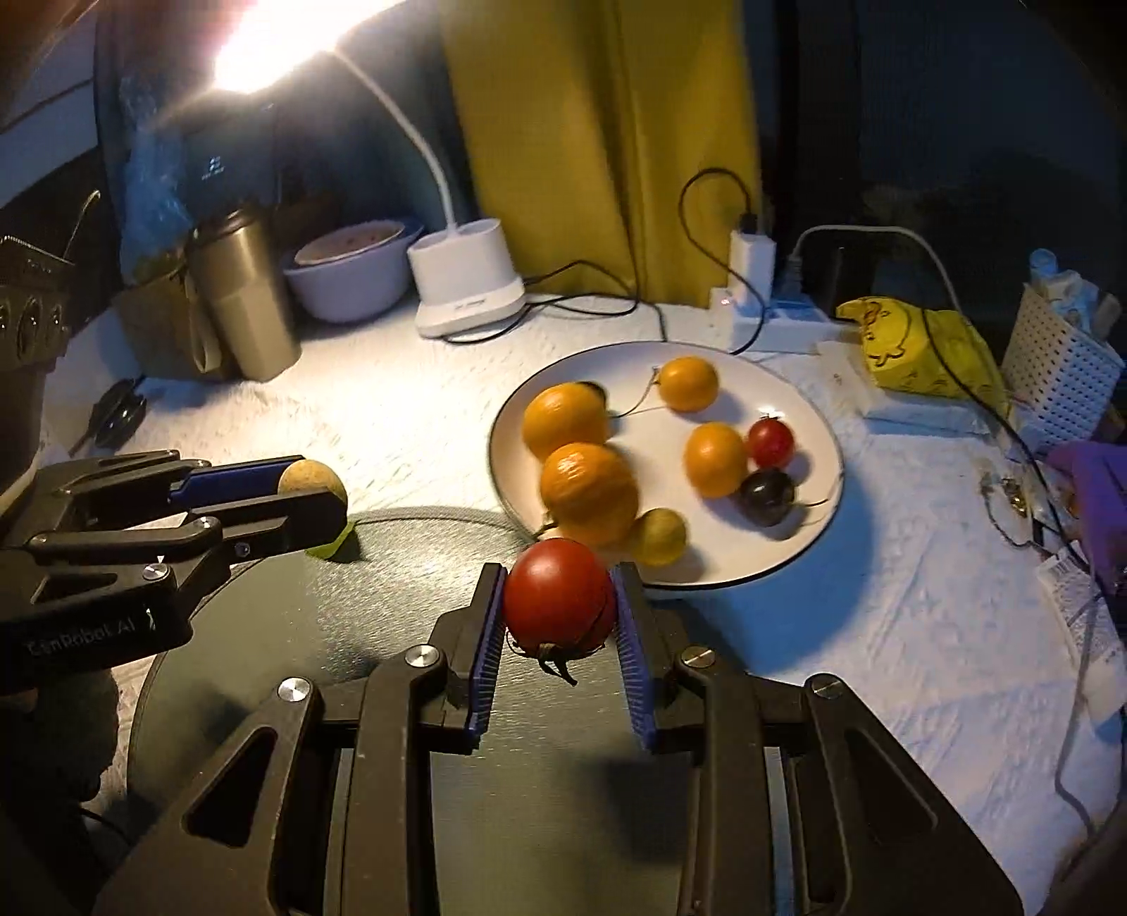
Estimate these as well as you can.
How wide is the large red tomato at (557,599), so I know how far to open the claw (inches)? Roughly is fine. 1 inch
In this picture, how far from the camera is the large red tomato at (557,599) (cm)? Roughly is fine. 10 centimetres
